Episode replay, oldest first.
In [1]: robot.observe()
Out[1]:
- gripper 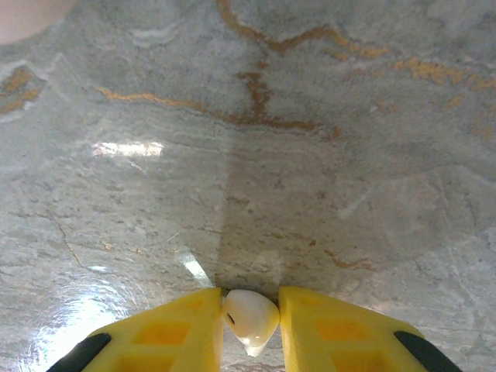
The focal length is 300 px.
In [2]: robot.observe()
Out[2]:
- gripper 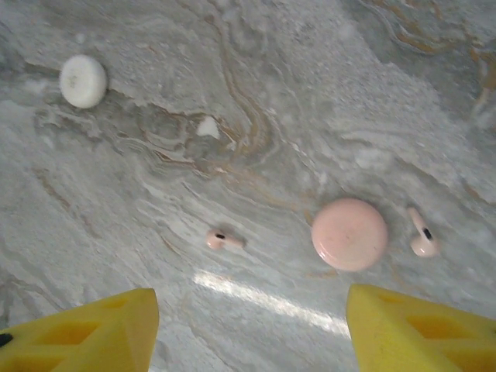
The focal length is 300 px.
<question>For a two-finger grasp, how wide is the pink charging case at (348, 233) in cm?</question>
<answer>~4.9 cm</answer>
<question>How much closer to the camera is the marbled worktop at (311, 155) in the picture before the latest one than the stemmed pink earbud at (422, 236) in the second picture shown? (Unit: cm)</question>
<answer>12.7 cm</answer>
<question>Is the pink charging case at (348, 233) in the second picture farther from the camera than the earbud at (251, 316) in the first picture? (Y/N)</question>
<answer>Y</answer>
